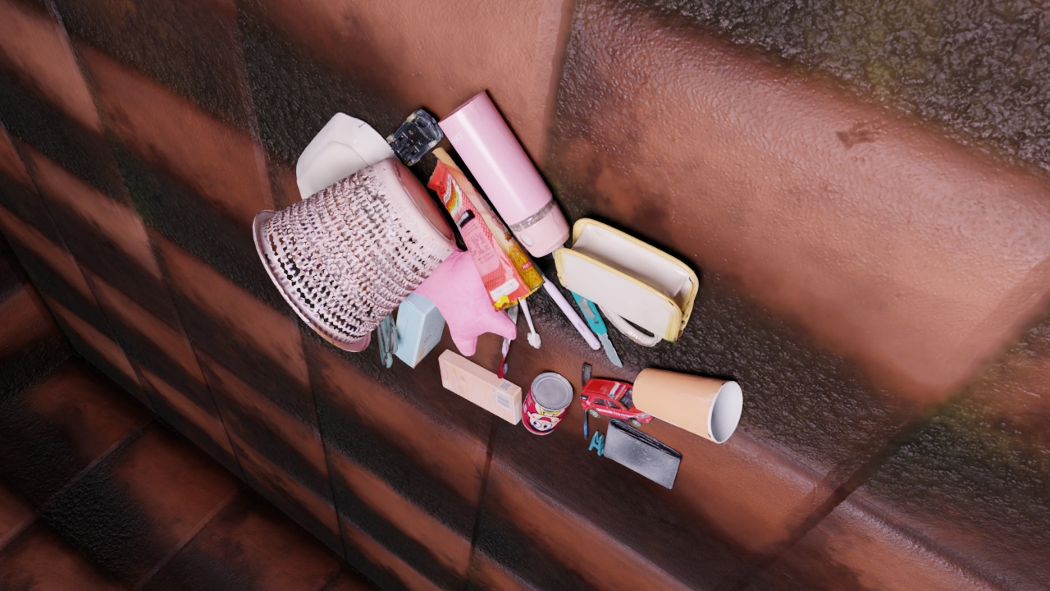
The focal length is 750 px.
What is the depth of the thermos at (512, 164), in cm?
89.3
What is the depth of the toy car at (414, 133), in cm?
96.1
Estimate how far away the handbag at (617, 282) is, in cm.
91.1
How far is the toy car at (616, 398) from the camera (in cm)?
105.7
